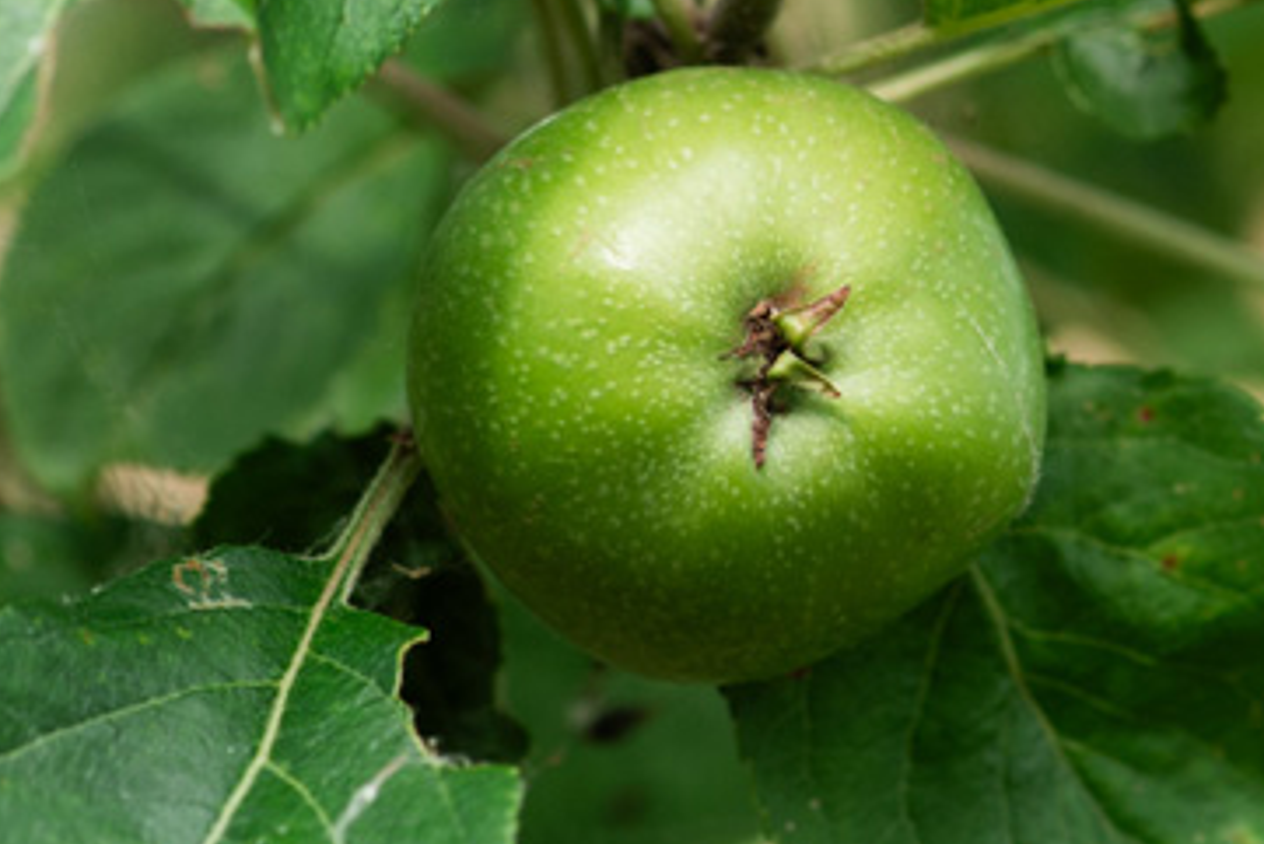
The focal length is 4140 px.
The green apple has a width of 0.047 m.
